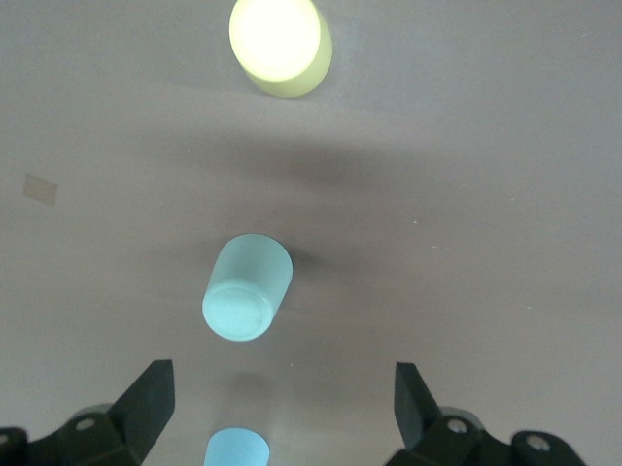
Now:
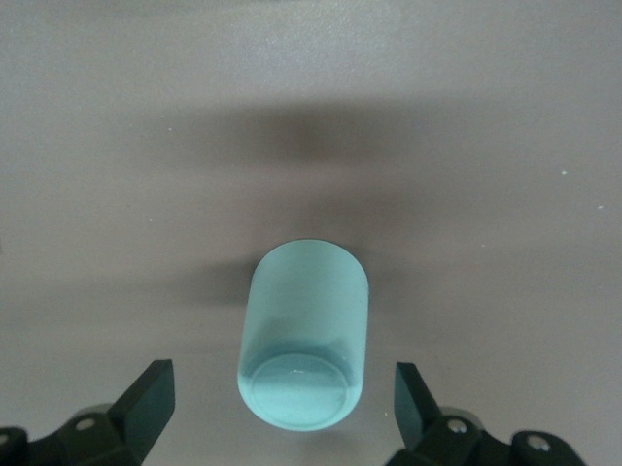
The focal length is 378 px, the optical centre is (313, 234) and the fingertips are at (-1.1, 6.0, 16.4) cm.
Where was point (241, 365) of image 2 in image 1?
[206, 289]
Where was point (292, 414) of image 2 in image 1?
[229, 326]
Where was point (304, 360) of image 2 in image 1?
[243, 294]
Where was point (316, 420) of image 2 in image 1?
[242, 334]
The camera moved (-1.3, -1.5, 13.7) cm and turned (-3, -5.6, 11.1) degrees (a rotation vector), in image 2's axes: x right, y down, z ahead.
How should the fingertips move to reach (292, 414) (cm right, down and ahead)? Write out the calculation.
Same point in image 1: (229, 326)
Lens distortion: small
Without the rotation = (229, 326) rotated by (3, 5.6, -11.1) degrees = (284, 315)
Parallax in y = 315 - 414 = -99 px
Pixels from centre = 315 - 234 = 81 px
Depth = (focal length × move down - pixels from centre × move ahead) / parallax = (378 × (-1.5) - 81 × 13.7) / (-99) = (-567 - 1109.7) / (-99) = -1676.7 / (-99) = 16.9 cm
Right of the camera = (x - centre x) × depth / focal length = (292 - 313) × 16.9 / 378 = -0.9 cm
Down from the camera = (y - centre y) × depth / focal length = (414 - 234) × 16.9 / 378 = 8.0 cm
Offset = (right, down, depth) - fingertips = (-0.9, 8.0, 16.9) - (-1.1, 6.0, 16.4) = (0.2, 2.0, 0.5) cm
Would closing now pinch that exact spot? no
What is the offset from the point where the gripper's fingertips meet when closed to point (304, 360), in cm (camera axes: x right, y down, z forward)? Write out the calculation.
Same point in image 1: (243, 294)
Lens distortion: small
Without the rotation = (243, 294) rotated by (3, 5.6, -11.1) degrees = (291, 282)
Parallax in y = 282 - 360 = -78 px
Pixels from centre = 282 - 234 = 48 px
Depth = (focal length × move down - pixels from centre × move ahead) / parallax = (378 × (-1.5) - 48 × 13.7) / (-78) = (-567 - 657.6) / (-78) = -1224.6 / (-78) = 15.7 cm
Right of the camera = (x - centre x) × depth / focal length = (304 - 313) × 15.7 / 378 = -0.4 cm
Down from the camera = (y - centre y) × depth / focal length = (360 - 234) × 15.7 / 378 = 5.2 cm
Offset = (right, down, depth) - fingertips = (-0.4, 5.2, 15.7) - (-1.1, 6.0, 16.4) = (0.7, -0.8, -0.7) cm
Would closing now pinch that exact spot? yes
